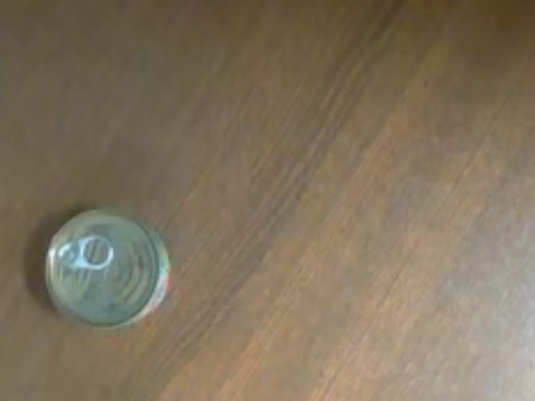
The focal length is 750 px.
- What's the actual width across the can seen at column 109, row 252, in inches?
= 3.1
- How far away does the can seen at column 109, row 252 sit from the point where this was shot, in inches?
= 18.7
